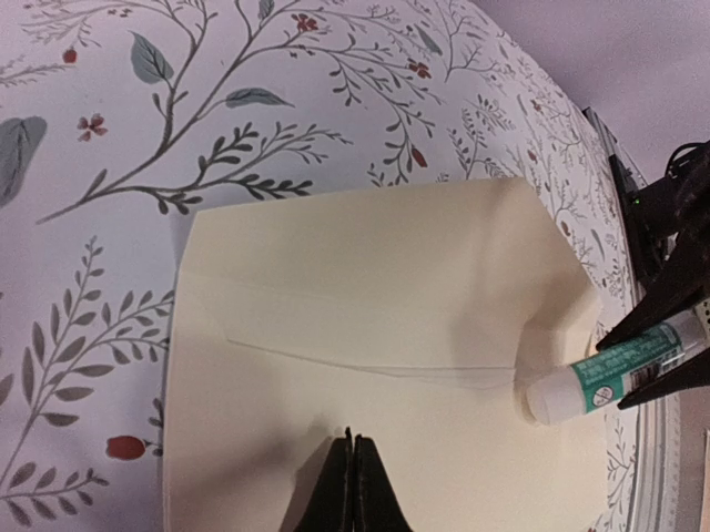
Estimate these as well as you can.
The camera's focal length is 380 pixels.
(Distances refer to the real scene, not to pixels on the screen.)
[INFO] point [649, 381]–point [559, 287] distance: 64 millimeters
[INFO] point [316, 258] depth: 114 millimeters
[INFO] point [375, 340] camera distance: 116 millimeters
[INFO] point [462, 306] distance from viewpoint: 141 millimeters
[INFO] point [503, 169] distance from viewpoint: 210 millimeters
[INFO] farther item, point [649, 381] vs point [559, 287]: point [559, 287]
[INFO] depth of point [548, 98]: 341 millimeters
[INFO] Euclidean distance point [375, 340] to point [462, 306]: 44 millimeters
